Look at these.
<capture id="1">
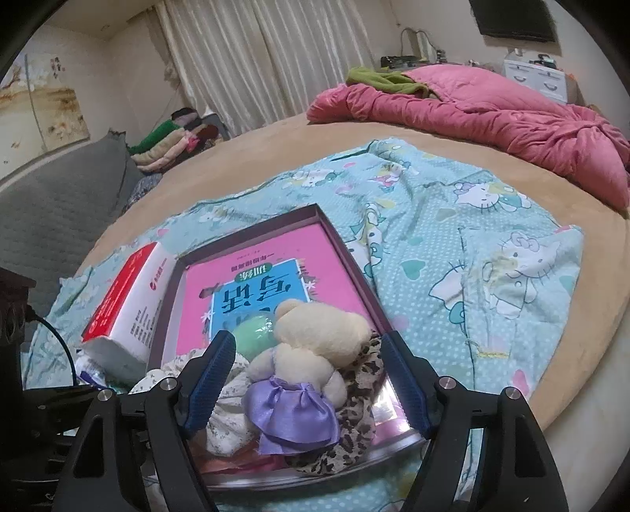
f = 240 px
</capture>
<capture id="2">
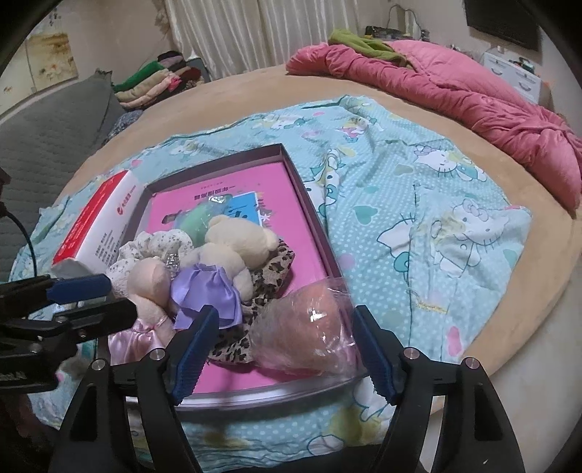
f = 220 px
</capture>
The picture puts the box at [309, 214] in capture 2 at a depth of 22 centimeters.
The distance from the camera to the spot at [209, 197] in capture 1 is 60 centimeters.
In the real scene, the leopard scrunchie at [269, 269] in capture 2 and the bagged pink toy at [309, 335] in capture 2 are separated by 7 centimeters, point to point.
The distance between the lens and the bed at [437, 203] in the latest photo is 21 centimeters.
